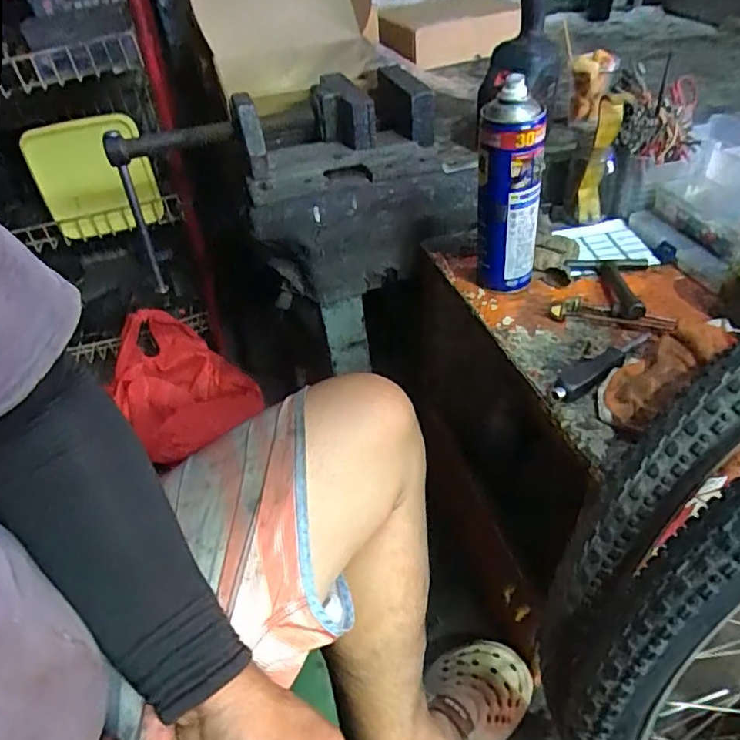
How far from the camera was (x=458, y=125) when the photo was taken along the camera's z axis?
3.055 ft

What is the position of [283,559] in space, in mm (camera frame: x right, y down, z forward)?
(-71, 156, 473)

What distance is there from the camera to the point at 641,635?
0.393 metres

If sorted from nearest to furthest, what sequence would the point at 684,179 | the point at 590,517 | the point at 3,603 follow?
the point at 3,603, the point at 590,517, the point at 684,179

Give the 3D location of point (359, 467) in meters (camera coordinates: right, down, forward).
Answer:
(-0.009, 0.089, 0.523)

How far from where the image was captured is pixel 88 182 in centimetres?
102.5

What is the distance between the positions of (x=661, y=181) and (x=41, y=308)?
2.359 ft

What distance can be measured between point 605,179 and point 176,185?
28.61 inches

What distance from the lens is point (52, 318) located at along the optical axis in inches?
13.75

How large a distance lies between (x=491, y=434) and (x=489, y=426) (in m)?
0.018

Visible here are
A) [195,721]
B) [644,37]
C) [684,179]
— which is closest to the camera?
[195,721]

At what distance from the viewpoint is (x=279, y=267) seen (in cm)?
80.9

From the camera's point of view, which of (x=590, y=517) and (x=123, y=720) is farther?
(x=590, y=517)

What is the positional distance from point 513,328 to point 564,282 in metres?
0.115

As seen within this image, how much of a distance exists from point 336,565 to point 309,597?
0.149ft

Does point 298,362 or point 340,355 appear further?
point 298,362

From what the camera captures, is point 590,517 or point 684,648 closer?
point 684,648

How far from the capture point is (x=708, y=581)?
366 millimetres

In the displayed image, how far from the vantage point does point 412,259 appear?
0.767m

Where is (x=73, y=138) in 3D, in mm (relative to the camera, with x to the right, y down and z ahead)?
(-504, -393, 985)

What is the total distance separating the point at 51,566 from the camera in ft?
1.253

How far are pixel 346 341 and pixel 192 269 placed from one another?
0.567 meters

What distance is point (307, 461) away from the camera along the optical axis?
50.0 centimetres
